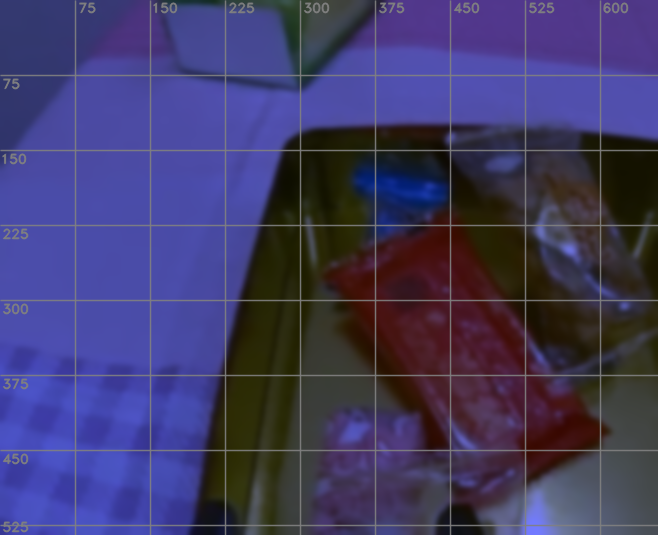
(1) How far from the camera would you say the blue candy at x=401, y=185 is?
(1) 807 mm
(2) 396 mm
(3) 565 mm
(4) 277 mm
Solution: (4) 277 mm
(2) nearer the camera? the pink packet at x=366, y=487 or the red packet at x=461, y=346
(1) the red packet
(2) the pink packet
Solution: (2) the pink packet
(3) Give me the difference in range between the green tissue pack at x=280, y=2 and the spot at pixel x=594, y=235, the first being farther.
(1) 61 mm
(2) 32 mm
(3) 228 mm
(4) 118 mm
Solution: (4) 118 mm
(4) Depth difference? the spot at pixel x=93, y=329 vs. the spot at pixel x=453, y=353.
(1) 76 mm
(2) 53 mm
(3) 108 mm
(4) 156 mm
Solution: (2) 53 mm
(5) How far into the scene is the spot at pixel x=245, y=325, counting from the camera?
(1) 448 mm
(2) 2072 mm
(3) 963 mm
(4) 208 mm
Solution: (4) 208 mm
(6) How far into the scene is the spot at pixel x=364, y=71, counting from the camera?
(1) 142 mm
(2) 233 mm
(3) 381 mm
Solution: (3) 381 mm
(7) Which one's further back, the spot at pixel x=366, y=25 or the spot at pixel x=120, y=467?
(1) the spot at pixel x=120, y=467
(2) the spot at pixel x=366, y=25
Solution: (2) the spot at pixel x=366, y=25
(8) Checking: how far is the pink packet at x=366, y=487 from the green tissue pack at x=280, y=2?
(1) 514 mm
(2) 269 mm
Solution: (2) 269 mm
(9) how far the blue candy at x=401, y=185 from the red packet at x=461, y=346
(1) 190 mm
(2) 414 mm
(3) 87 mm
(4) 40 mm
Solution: (3) 87 mm
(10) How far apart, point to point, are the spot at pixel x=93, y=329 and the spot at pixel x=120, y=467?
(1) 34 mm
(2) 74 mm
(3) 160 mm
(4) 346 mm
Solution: (2) 74 mm
